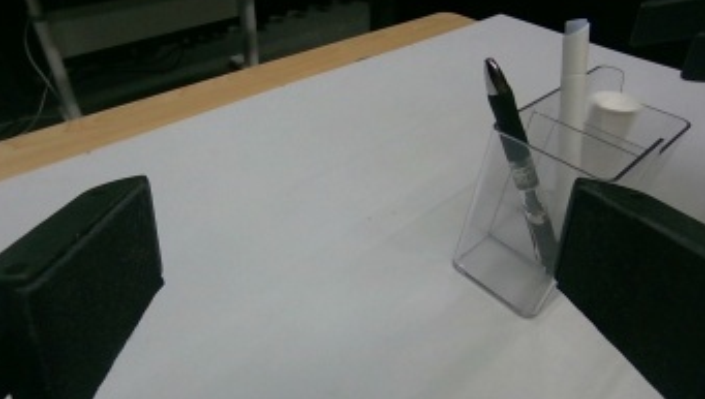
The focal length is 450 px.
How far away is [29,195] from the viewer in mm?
327

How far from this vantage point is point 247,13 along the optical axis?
1818 mm

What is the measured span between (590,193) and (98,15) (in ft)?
5.989

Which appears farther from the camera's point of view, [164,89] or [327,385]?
[164,89]

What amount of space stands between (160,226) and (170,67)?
1.983 m

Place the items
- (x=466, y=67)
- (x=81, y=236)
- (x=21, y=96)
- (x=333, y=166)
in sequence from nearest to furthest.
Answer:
(x=81, y=236), (x=333, y=166), (x=466, y=67), (x=21, y=96)

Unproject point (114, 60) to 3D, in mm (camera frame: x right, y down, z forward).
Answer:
(-1107, -645, 2040)

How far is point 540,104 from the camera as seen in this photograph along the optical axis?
0.263 m

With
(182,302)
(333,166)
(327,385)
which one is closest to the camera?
(327,385)

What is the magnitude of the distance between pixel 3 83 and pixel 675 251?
1.997 meters

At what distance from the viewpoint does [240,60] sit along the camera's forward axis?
203.1 cm

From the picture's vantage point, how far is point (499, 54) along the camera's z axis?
1.883 ft

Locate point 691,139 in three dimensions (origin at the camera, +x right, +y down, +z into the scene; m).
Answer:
(0.314, -0.055, 0.437)

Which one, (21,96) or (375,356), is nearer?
(375,356)

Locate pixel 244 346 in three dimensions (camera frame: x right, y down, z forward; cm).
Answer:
(-6.0, 8.1, 24.2)

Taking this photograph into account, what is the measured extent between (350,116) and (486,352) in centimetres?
26.2

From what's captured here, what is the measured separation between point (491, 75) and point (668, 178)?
0.260 m

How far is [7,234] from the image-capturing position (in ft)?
0.963

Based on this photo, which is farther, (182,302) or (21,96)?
(21,96)

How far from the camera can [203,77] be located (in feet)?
6.505

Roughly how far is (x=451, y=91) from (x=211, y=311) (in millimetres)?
348

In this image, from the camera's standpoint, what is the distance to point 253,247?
0.300 m

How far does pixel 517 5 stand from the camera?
1.107m
